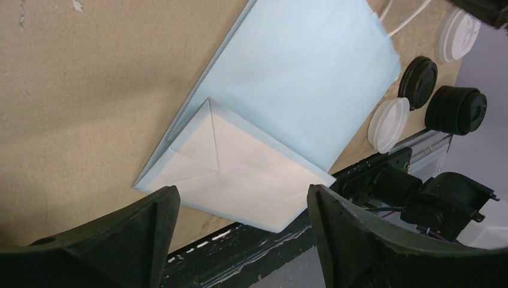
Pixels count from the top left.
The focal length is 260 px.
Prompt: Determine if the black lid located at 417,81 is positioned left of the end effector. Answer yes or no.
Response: No.

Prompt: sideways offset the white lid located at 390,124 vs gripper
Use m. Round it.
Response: 0.21 metres right.

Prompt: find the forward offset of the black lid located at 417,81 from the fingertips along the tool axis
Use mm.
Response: About 263 millimetres.

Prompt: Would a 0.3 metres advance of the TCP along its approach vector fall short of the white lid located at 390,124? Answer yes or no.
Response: No.

